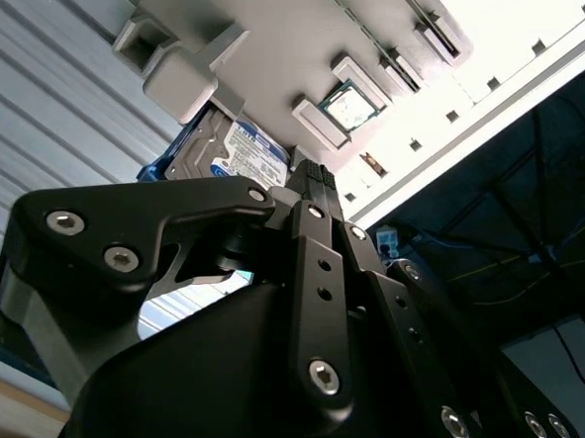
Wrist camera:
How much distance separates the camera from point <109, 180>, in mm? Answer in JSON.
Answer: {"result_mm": 399}
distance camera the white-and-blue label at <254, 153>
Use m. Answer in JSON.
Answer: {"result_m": 0.306}
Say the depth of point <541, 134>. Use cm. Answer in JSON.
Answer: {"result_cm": 114.8}
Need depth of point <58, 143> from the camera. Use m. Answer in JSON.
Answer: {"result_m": 0.377}
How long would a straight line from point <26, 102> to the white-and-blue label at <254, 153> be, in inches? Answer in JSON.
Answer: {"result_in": 9.1}
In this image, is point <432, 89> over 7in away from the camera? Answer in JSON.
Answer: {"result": true}
